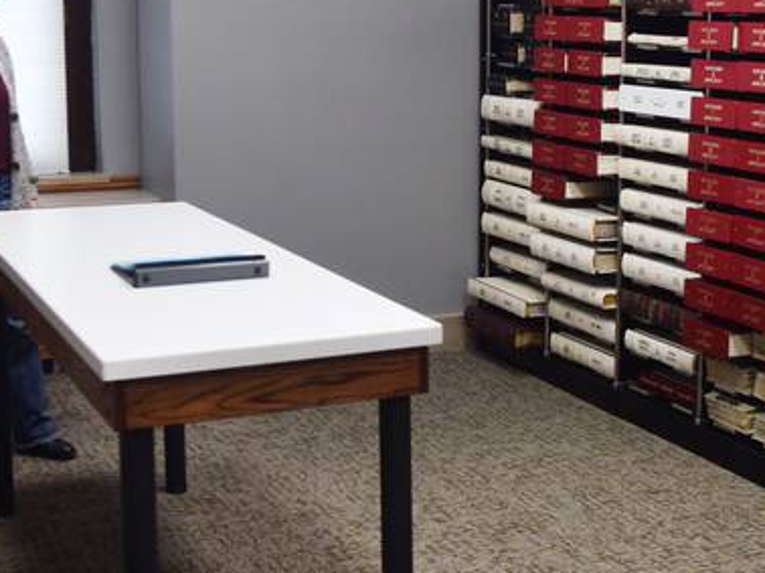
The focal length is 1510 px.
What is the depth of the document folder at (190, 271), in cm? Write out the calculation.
Edges: (119, 276), (269, 265)
True size ≈ 27.5 cm
Apparent size = √((269 - 119)² + (276 - 265)²) = 150 px
Depth = focal length × true size / apparent size = 1510 × 27.5 / 150 = 276.8 cm
